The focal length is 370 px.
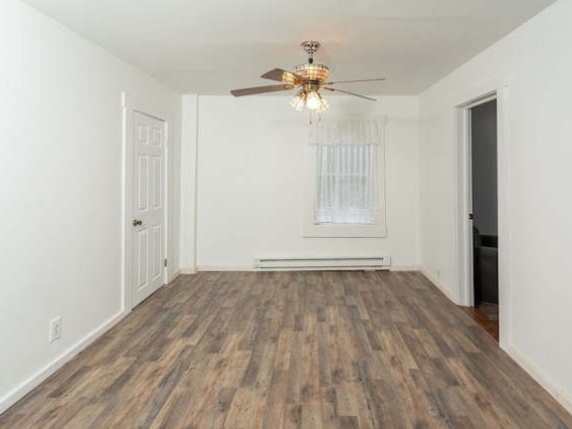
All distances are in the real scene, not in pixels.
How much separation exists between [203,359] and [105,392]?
66 cm

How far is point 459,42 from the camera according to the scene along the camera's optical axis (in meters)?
3.02

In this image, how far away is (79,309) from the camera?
118 inches

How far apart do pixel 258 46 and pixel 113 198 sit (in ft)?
6.20

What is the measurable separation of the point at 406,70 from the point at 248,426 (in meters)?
3.60

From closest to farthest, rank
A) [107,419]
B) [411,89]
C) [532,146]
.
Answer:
[107,419], [532,146], [411,89]

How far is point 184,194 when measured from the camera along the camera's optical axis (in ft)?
17.4

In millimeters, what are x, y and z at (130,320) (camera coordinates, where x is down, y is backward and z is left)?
(1005, -3585, 1466)

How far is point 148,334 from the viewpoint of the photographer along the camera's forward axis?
3257 millimetres

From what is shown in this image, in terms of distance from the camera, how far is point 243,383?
241 centimetres

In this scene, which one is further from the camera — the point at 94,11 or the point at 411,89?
the point at 411,89

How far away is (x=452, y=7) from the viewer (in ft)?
7.85

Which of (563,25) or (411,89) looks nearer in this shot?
(563,25)

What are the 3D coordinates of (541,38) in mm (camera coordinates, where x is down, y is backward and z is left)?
(-1152, -2378, -1672)

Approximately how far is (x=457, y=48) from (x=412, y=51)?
1.23 feet

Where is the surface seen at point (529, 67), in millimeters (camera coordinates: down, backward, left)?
(-1008, -2498, -1671)

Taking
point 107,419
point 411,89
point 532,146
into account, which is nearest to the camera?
point 107,419

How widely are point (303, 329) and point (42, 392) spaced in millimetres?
1897

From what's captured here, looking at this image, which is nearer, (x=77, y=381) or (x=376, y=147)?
(x=77, y=381)

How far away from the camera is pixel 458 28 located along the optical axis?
273 centimetres

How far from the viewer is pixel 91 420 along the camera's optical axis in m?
2.07

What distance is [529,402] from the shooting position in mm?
2136

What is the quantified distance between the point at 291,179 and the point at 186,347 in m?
2.99
